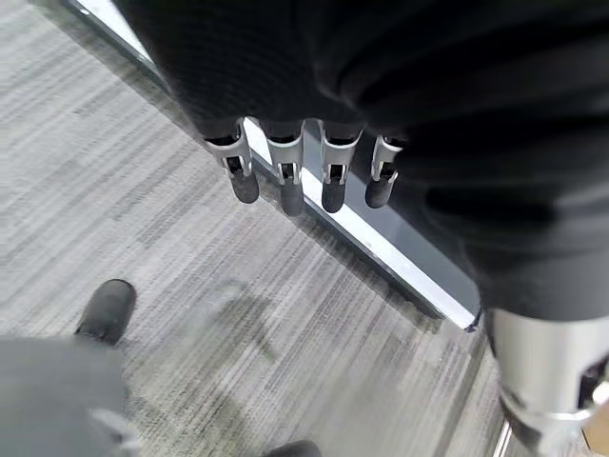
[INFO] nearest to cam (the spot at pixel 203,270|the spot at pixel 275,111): spot at pixel 275,111
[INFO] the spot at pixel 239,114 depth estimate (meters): 0.082
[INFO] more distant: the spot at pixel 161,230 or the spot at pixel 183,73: spot at pixel 161,230
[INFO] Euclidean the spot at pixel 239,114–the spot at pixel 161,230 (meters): 0.518
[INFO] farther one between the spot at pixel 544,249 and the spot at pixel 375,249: spot at pixel 375,249
